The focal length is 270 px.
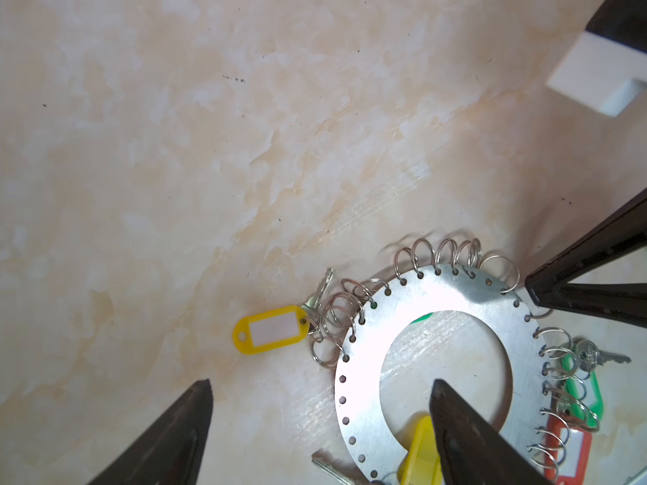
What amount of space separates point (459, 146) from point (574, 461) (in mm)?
206

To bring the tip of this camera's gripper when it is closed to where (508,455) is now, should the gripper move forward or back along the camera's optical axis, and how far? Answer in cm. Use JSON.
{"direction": "back", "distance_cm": 3.2}

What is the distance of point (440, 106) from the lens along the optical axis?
0.183 meters

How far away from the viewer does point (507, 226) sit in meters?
0.183

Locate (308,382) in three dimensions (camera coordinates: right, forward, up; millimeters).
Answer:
(-10, 174, -83)

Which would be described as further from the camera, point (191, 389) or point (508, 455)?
point (191, 389)

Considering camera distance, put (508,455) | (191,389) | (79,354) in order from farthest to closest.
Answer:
(79,354) → (191,389) → (508,455)

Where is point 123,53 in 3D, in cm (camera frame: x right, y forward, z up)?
(-13.0, 17.3, 11.5)

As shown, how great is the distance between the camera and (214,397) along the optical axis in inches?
6.73

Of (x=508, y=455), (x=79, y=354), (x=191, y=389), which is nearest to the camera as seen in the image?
(x=508, y=455)

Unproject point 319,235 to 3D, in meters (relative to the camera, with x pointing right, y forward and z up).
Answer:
(-0.003, 0.177, 0.005)

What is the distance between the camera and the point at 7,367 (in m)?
0.165

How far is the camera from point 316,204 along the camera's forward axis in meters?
0.177

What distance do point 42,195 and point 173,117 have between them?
9.3cm

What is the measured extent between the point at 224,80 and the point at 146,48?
0.177 ft

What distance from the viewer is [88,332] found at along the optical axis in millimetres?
168

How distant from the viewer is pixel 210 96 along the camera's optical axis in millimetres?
175

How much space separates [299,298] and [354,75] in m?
0.143

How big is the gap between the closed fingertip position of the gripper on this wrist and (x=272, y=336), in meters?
0.084

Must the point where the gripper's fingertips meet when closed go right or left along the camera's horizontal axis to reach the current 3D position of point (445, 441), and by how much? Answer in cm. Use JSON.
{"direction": "right", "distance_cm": 4.0}

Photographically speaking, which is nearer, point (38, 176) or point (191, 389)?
point (191, 389)

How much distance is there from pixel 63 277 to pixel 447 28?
29.3 centimetres

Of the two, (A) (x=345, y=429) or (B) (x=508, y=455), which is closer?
(B) (x=508, y=455)

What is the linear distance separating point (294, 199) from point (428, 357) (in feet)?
0.422

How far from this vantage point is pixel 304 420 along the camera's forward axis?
0.173 meters

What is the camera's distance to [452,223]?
0.594 ft

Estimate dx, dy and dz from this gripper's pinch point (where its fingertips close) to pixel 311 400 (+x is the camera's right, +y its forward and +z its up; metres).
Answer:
(-0.005, 0.079, -0.044)
